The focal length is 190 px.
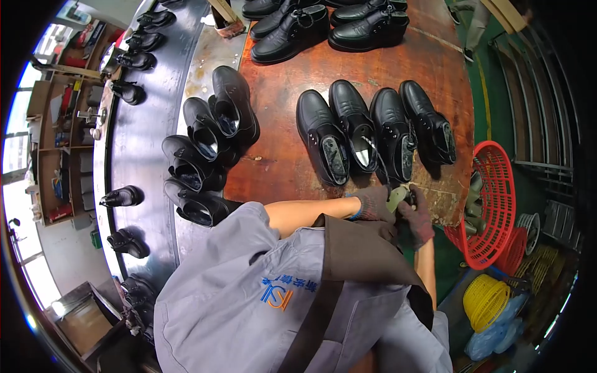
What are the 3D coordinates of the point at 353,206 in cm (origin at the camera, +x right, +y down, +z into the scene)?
(11.2, 3.3, 37.0)

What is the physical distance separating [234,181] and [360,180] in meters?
0.400

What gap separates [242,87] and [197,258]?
1.644 ft

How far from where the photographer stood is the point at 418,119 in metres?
0.454

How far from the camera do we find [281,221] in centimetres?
32.8

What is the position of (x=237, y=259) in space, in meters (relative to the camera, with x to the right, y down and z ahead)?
(-0.069, 0.080, 0.205)

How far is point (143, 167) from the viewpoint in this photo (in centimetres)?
68.9

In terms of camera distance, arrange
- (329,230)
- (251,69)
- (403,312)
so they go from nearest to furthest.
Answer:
(403,312)
(329,230)
(251,69)

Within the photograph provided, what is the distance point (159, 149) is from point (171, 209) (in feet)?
0.885

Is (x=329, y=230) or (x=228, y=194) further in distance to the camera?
(x=228, y=194)

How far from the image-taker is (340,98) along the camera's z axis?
48.8cm

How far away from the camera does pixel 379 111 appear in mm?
486

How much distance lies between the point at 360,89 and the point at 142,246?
1.244 metres

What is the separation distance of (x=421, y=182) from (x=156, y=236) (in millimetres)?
1151

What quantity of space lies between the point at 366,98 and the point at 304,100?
201 millimetres

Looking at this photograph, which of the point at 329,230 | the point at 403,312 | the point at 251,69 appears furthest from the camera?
the point at 251,69

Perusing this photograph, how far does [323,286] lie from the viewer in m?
0.170

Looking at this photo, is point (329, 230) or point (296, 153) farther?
point (296, 153)

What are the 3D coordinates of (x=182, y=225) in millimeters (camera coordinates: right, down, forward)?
(-451, 143, 655)

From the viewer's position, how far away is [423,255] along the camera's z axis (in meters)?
0.359

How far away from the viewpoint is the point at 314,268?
21.7 cm

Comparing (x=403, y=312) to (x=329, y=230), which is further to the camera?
(x=329, y=230)

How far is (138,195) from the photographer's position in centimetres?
71.0
